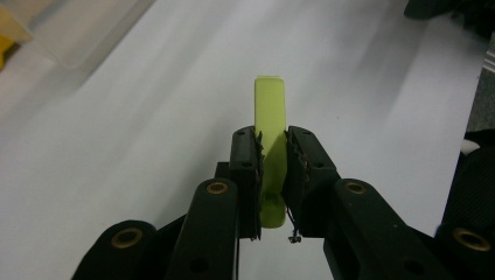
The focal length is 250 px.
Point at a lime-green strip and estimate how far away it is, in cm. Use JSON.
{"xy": [269, 84], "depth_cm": 9.7}
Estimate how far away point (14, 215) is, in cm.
16.5
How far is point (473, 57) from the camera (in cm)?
22.0
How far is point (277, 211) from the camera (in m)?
0.088
